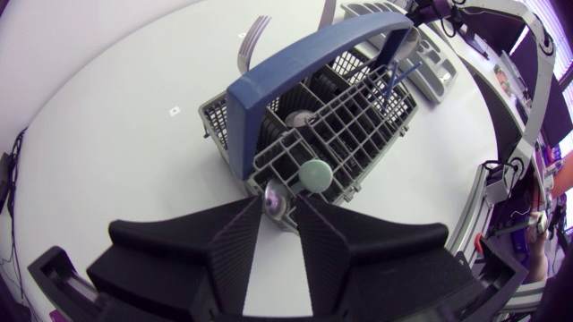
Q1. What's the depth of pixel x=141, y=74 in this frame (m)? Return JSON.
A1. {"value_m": 0.341}

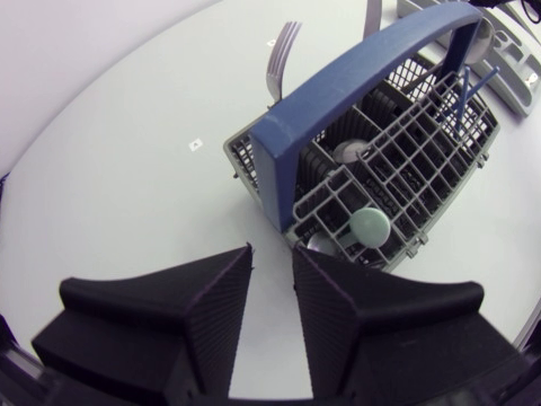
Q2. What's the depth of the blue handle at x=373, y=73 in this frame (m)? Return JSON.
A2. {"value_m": 0.078}

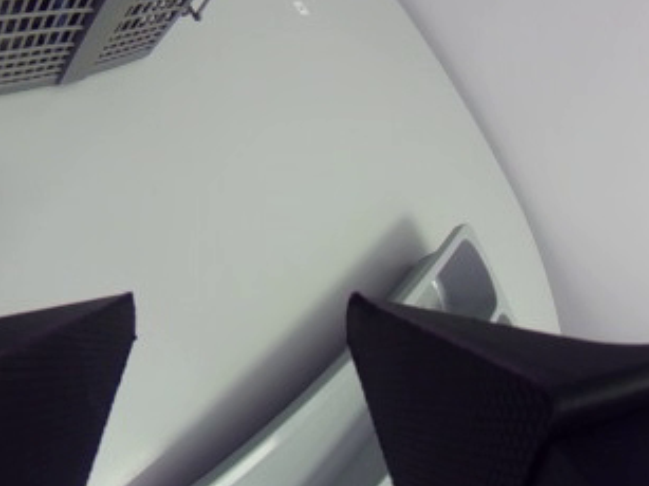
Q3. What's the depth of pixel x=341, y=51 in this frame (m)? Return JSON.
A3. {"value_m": 0.489}

